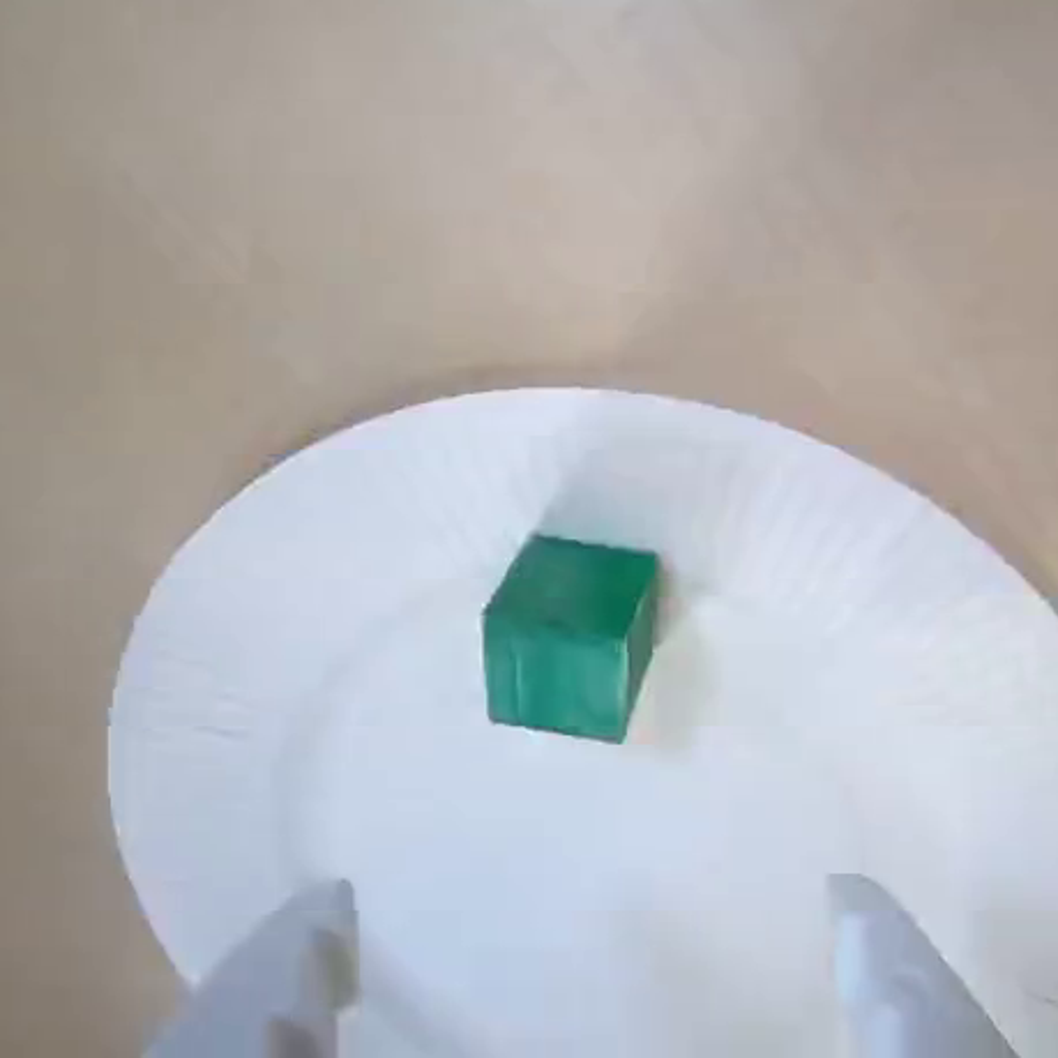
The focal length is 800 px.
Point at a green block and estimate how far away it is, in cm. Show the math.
Pixel: (570, 614)
Endpoints: (551, 729), (581, 543)
Apparent size = sqrt((581 - 551)**2 + (729 - 543)**2) = 188 px
True size ~ 3.0 cm
Distance from the camera = focal length * true size / apparent size = 800 * 3.0 / 188 = 12.8 cm
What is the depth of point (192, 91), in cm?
11.4
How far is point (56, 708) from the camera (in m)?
0.163
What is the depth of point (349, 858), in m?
0.172
